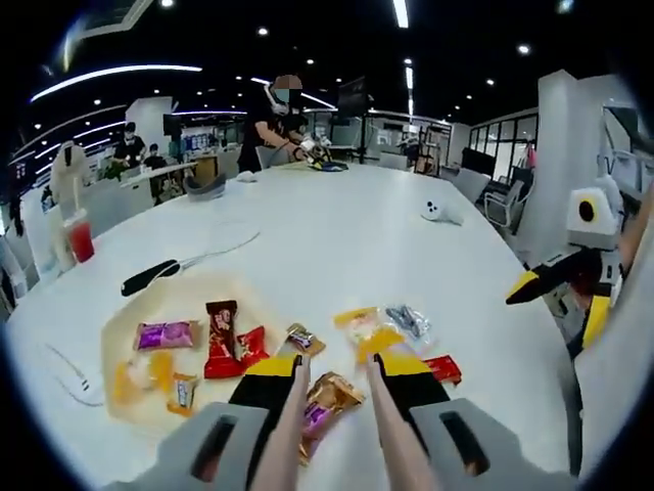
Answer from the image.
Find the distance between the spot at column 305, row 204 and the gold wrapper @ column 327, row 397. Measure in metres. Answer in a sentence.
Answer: The spot at column 305, row 204 and the gold wrapper @ column 327, row 397 are 0.541 metres apart.
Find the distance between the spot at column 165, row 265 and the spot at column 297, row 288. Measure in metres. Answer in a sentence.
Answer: The spot at column 165, row 265 and the spot at column 297, row 288 are 0.231 metres apart.
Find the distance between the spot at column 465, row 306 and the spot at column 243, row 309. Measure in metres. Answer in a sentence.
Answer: The spot at column 465, row 306 and the spot at column 243, row 309 are 0.291 metres apart.
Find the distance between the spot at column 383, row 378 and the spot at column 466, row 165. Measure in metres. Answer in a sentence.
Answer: The spot at column 383, row 378 and the spot at column 466, row 165 are 3.898 metres apart.
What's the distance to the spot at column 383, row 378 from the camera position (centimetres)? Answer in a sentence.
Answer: The spot at column 383, row 378 lies at roughly 7.4 centimetres from the camera.
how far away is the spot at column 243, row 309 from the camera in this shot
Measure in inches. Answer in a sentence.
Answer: The z-distance from the camera to the spot at column 243, row 309 is 8.6 inches.
